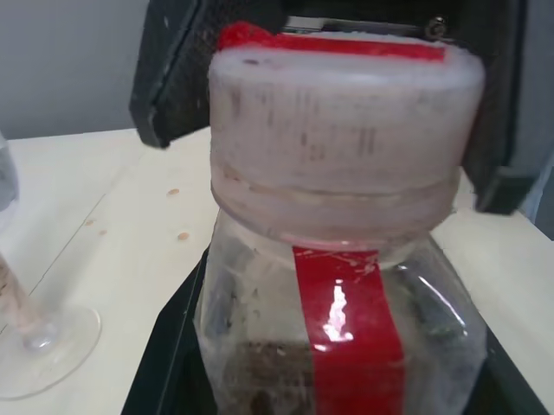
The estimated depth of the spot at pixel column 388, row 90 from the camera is 5.4 centimeters.
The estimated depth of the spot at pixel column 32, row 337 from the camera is 21.1 centimeters.
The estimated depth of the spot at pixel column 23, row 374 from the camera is 20.1 centimeters.
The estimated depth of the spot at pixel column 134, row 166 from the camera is 42.7 centimeters.
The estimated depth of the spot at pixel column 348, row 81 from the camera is 5.4 centimeters.
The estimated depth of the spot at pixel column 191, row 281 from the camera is 7.0 centimeters.
